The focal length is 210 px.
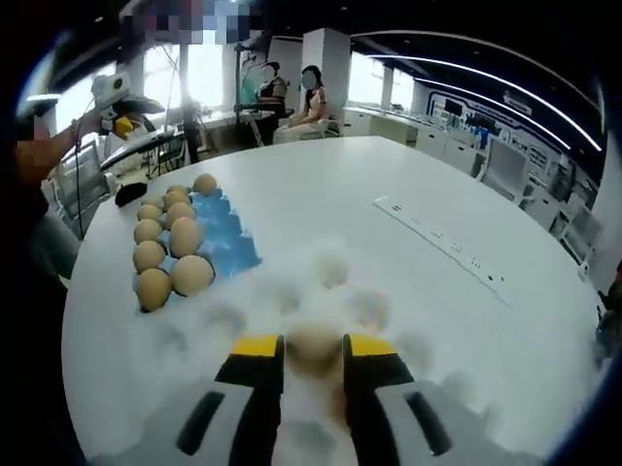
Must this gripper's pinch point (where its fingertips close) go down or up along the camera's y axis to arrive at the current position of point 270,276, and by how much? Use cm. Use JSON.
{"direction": "up", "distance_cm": 2.3}

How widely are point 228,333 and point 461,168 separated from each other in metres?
2.51

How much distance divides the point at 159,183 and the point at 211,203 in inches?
11.16

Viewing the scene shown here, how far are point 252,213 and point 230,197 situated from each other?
73 mm

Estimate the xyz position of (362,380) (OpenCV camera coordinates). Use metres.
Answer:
(0.018, 0.052, 0.062)

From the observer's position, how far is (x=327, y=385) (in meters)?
0.10

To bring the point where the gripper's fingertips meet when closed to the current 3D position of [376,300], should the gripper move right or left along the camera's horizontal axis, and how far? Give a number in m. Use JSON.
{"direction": "right", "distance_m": 0.042}

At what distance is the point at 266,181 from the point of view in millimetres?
396

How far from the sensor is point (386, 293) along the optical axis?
0.547ft

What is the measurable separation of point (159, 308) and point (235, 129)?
2025 millimetres

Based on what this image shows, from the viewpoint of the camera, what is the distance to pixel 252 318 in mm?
141

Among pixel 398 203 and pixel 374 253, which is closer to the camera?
pixel 374 253

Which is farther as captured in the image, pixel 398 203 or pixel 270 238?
pixel 398 203

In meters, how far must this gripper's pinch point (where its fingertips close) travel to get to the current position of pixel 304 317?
0.03

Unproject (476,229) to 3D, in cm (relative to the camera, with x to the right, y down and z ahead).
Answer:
(32.2, -1.9, 30.9)

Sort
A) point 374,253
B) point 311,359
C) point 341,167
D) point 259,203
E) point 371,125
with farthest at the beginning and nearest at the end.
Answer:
1. point 371,125
2. point 341,167
3. point 259,203
4. point 374,253
5. point 311,359

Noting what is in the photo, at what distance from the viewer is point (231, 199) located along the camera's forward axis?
33.5 centimetres

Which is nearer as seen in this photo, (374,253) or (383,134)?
(374,253)

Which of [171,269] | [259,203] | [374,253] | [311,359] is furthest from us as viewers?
[259,203]

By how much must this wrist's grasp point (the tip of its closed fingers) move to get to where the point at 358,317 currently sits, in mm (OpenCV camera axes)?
(23, 6, 21)

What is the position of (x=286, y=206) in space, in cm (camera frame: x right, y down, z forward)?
(-4.3, -5.3, 32.1)

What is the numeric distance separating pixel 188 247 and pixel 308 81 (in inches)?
90.66

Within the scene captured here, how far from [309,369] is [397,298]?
96 millimetres

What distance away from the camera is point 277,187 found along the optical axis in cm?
37.3

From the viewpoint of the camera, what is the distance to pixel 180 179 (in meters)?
0.42

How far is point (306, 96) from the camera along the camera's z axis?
71.93 inches

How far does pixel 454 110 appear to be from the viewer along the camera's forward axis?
3.49 meters
